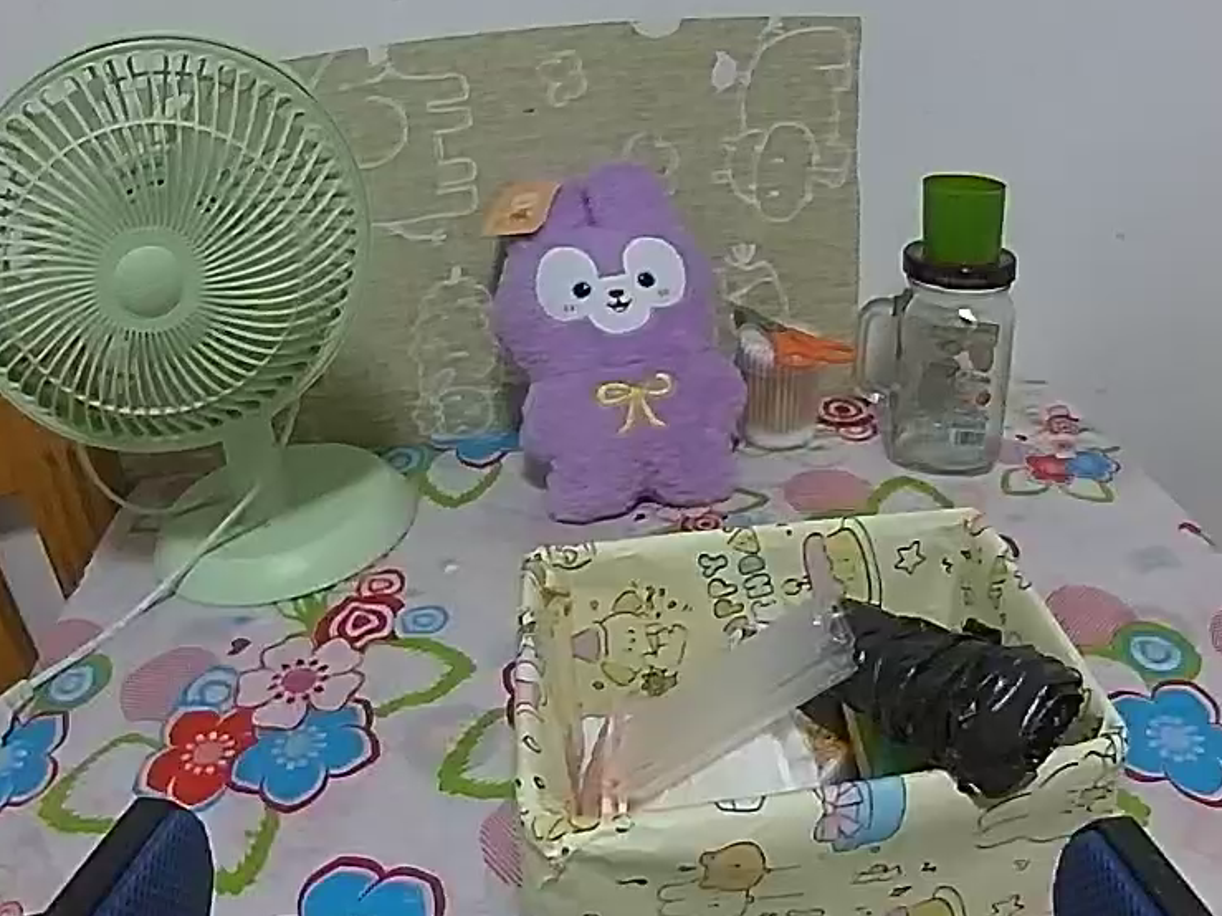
Which side of centre would the green fan appear on in a copy of this photo wrongly mirrored left-to-right once, right or left? -> right
If I nudge the purple plush bunny away from the green fan, which way does it travel in the photo, right or left? -> right
Flicking between left and right images of a stereo camera here, which would appear to jump less: the purple plush bunny or the green fan? -> the purple plush bunny
